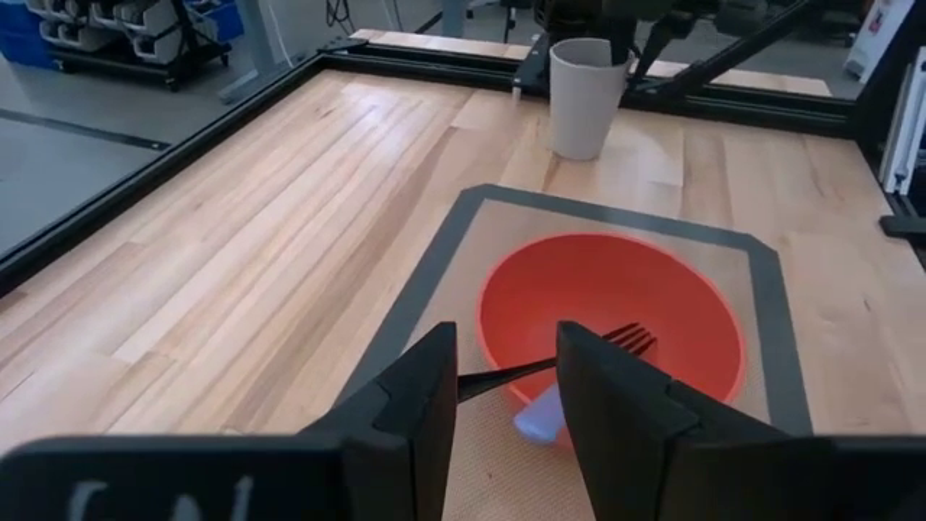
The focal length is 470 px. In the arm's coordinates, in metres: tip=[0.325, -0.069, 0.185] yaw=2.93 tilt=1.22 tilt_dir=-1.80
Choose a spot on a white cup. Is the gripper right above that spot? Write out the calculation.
White cup: pixel (582, 100)
Spot straight below the gripper: below the image
Gap right in the image ≈ 0.109 m
Gap up in the image ≈ 0.393 m
Image right, in the arm's axes = (cos(yaw), sin(yaw)) = (cos(2.93), sin(2.93)) = (-0.978, 0.210)
Image up, in the arm's axes = (-sin(yaw), cos(yaw)) = (-0.210, -0.978)
Move = gap right · image right + gap up · image up = 0.109 · (-0.978, 0.210) + 0.393 · (-0.210, -0.978) = (-0.189, -0.361) m
New position = tip + move = (0.325, -0.069) + (-0.189, -0.361) = (0.136, -0.430) m
Distance to move = √((-0.189)² + (-0.361)²) = 0.407 m
Lined up (within 0.02 m)? 0.407 ≥ 0.02, so no
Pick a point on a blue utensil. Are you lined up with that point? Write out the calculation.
Blue utensil: pixel (540, 420)
Spot straight below the gripper: below the image
Gap right in the image ≈ 0.026 m
Gap up in the image ≈ 0.038 m
Image right, in the arm's axes = (cos(yaw), sin(yaw)) = (cos(2.93), sin(2.93)) = (-0.978, 0.210)
Image up, in the arm's axes = (-sin(yaw), cos(yaw)) = (-0.210, -0.978)
Move = gap right · image right + gap up · image up = 0.026 · (-0.978, 0.210) + 0.038 · (-0.210, -0.978) = (-0.033, -0.032) m
New position = tip + move = (0.325, -0.069) + (-0.033, -0.032) = (0.292, -0.101) m
Distance to move = √((-0.033)² + (-0.032)²) = 0.046 m
Lined up (within 0.02 m)? 0.046 ≥ 0.02, so no
